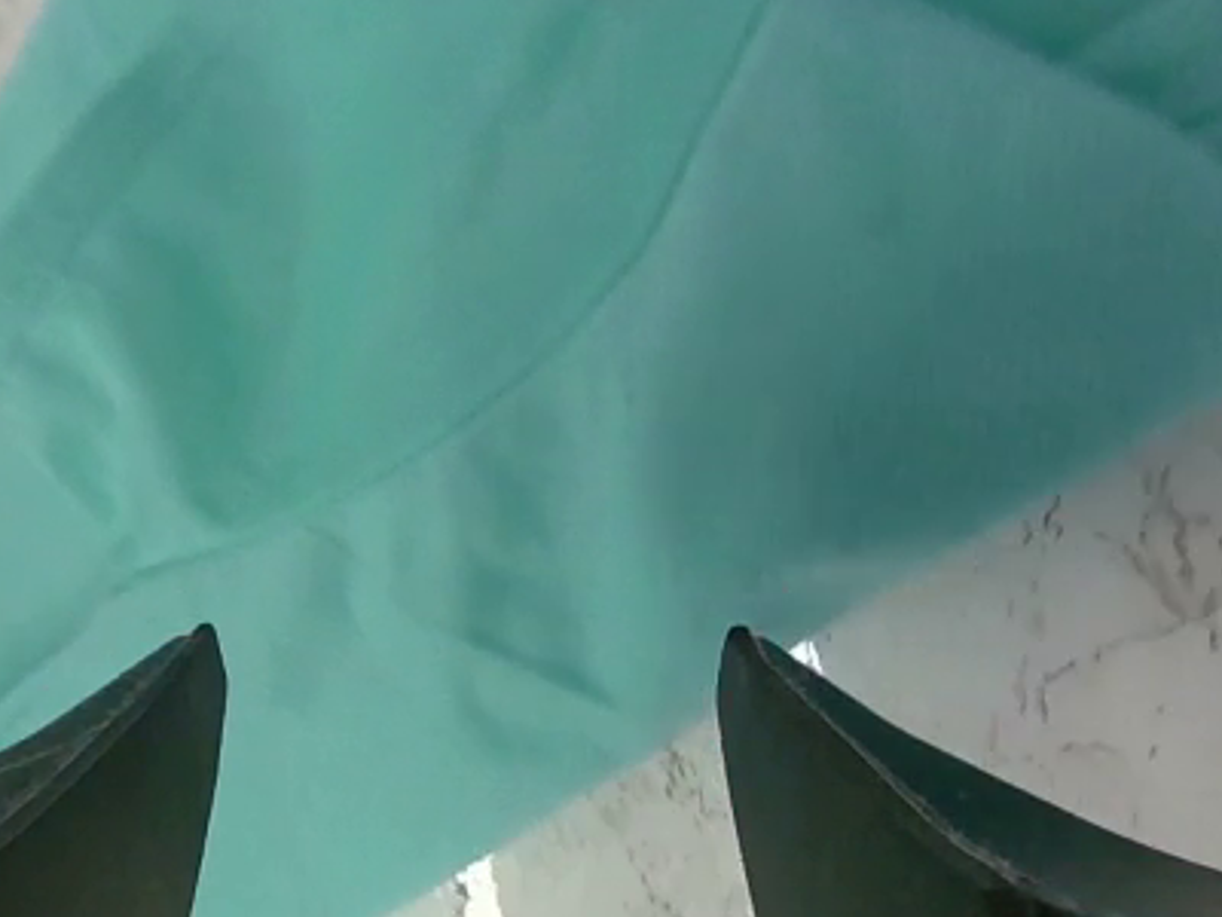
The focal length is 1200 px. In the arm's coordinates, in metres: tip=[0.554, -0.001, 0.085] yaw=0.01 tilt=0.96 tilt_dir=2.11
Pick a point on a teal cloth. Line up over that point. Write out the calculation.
Teal cloth: pixel (545, 218)
Spot straight below the gripper: (701, 592)
Error right in the image ≈ -0.029 m
Error up in the image ≈ 0.065 m
Image right, in the arm's axes = (cos(yaw), sin(yaw)) = (cos(0.01), sin(0.01)) = (1.000, 0.010)
Image up, in the arm's axes = (-sin(yaw), cos(yaw)) = (-0.010, 1.000)
Move = error right × image right + error up × image up = -0.029 × (1.000, 0.010) + 0.065 × (-0.010, 1.000) = (-0.030, 0.065) m
Target = tip + move = (0.554, -0.001) + (-0.030, 0.065) = (0.524, 0.064) m
Distance to move = √((-0.030)² + 0.065²) = 0.072 m
Lined up already (within 0.02 m)? 0.072 ≥ 0.02, so no
